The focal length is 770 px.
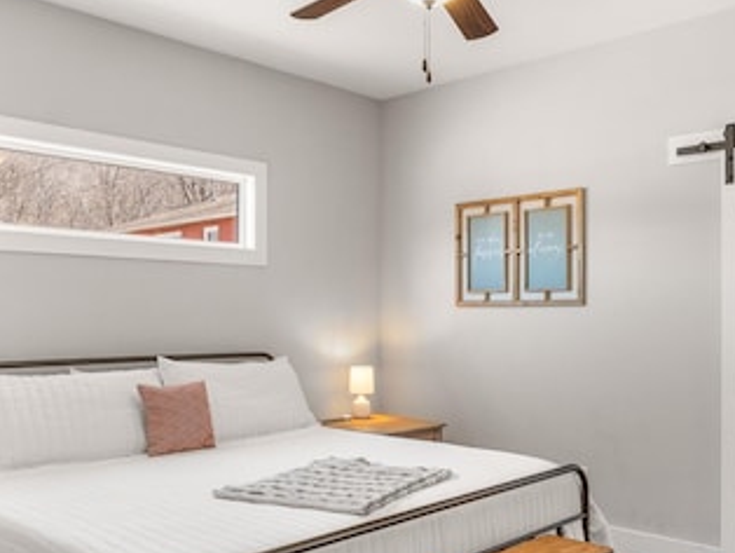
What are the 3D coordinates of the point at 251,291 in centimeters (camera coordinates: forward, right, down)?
(488, -71, 10)

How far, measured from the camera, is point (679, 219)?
160 inches

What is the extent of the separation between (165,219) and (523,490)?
269 centimetres

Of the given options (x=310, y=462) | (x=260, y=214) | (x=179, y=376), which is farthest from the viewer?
(x=260, y=214)

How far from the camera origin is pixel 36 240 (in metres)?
3.97

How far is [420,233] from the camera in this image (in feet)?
17.7

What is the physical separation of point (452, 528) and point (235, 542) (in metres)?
0.80

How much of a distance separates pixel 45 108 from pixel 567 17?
8.85ft

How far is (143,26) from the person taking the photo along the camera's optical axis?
4366mm

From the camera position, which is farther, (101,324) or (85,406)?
(101,324)

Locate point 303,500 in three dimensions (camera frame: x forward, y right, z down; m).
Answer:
(2.56, -0.21, 0.75)

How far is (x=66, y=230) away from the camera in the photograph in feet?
13.6

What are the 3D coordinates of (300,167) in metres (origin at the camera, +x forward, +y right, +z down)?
(5.18, -0.42, -0.70)

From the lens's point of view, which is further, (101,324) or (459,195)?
(459,195)

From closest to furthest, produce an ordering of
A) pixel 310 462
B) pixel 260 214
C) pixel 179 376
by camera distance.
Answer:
pixel 310 462 → pixel 179 376 → pixel 260 214

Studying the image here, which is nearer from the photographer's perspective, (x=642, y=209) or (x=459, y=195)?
(x=642, y=209)

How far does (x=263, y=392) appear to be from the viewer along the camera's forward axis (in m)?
4.20

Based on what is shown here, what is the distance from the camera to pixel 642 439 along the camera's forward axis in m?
4.15

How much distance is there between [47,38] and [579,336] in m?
3.24

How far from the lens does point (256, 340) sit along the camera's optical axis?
16.0 ft

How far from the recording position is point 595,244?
4.41 metres

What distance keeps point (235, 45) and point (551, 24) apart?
1.80 meters

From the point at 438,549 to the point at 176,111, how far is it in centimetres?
304
